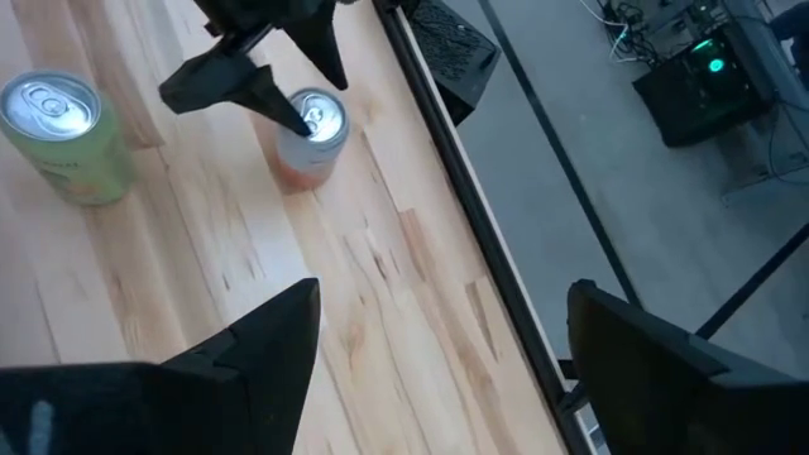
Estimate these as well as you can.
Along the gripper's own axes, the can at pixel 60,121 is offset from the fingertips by 0.251 metres to the left, 0.028 metres up and 0.188 metres forward.
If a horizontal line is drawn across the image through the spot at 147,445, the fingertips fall above it.
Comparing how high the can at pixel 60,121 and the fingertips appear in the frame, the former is higher.
